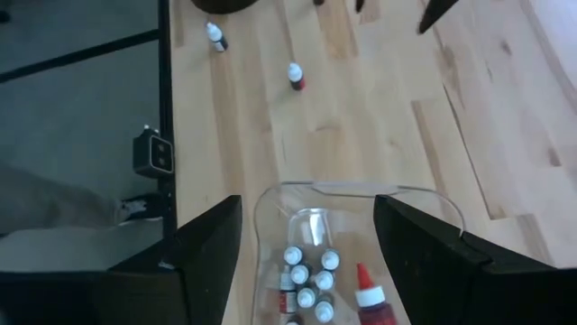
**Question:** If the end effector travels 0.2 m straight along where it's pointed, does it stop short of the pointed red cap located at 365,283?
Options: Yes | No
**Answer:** No

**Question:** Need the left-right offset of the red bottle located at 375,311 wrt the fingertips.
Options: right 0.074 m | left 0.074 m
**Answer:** right 0.074 m

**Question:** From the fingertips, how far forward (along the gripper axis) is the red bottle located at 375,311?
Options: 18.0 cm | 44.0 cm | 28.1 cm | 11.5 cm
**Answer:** 11.5 cm

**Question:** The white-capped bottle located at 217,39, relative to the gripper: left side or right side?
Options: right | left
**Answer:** left

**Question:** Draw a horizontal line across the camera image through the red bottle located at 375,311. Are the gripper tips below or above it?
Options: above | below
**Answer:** above

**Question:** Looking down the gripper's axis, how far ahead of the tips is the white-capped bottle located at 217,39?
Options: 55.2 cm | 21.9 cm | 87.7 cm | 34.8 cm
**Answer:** 34.8 cm

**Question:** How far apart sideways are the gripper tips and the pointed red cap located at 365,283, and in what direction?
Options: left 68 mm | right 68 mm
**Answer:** right 68 mm

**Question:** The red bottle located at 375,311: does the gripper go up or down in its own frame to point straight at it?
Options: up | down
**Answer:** down

